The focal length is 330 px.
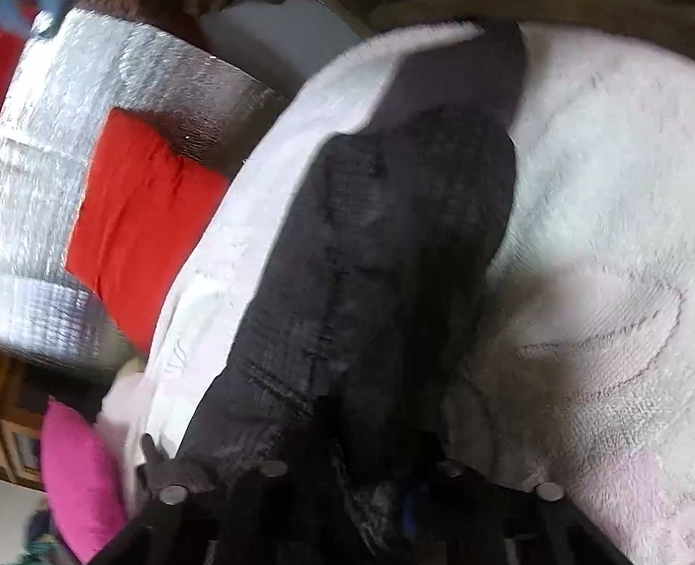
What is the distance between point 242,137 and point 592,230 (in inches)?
29.13

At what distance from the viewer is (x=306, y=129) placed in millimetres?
312

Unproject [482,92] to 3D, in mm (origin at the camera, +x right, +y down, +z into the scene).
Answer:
(73, -107, 152)

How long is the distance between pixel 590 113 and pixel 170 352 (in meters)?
0.491

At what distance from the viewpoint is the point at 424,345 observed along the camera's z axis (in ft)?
0.369

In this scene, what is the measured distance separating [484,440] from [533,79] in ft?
0.587

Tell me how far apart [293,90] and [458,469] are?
81.4cm

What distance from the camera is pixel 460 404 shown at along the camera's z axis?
4.40 inches

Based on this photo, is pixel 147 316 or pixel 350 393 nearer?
pixel 350 393

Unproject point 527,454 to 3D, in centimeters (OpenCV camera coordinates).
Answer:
(5.9, 5.5, 8.7)

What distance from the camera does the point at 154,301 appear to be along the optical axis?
1.770 feet

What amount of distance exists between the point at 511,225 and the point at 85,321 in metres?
1.074

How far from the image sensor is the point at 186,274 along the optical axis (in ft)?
1.451

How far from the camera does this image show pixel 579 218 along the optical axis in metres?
0.100

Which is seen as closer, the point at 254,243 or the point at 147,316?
the point at 254,243

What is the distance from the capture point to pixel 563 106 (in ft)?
0.389

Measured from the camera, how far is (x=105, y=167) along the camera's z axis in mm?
534

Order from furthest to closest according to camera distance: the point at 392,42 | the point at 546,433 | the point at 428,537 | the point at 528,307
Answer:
1. the point at 392,42
2. the point at 528,307
3. the point at 546,433
4. the point at 428,537

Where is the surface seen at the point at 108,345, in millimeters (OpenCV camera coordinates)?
(-766, 179, 850)

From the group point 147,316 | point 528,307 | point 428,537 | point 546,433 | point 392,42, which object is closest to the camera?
point 428,537

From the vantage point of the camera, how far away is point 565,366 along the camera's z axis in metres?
0.089

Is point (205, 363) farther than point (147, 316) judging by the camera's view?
No

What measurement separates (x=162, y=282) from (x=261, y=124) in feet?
1.330
